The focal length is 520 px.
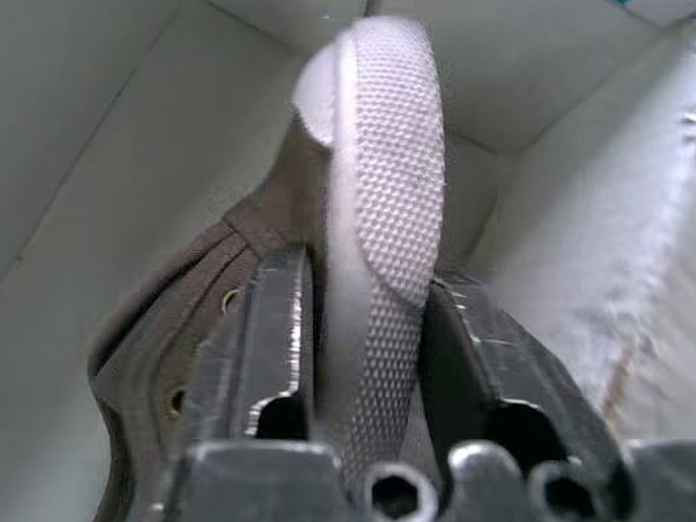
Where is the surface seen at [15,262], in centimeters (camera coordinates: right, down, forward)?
(-11.5, 0.0, 17.3)

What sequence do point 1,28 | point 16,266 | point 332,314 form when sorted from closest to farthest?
point 332,314 < point 1,28 < point 16,266

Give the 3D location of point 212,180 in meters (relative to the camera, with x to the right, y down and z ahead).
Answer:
(-0.046, -0.028, 0.176)

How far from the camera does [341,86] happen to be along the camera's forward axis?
8.6cm

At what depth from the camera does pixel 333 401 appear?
0.277 ft

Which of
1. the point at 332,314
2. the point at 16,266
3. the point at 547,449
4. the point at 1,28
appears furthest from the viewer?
the point at 16,266

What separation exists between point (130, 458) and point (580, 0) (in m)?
0.139

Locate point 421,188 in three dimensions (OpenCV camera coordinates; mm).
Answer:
(11, -11, 81)

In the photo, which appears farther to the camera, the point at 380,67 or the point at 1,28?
the point at 1,28

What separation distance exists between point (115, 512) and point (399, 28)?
0.121 meters

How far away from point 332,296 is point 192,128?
0.404 ft

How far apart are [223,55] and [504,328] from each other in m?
0.155

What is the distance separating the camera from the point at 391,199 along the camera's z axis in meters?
0.079

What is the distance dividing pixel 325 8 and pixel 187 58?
0.191 feet

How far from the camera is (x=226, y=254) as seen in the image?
0.119m

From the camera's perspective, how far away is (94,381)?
0.382 feet

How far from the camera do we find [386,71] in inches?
3.44

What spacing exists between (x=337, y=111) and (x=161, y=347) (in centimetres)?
6.4

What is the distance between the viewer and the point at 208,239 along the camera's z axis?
12.3cm

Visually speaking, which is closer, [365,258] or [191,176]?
[365,258]

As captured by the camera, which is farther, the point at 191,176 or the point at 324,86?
the point at 191,176

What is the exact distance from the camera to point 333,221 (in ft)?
0.263

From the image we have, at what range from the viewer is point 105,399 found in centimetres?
11.4
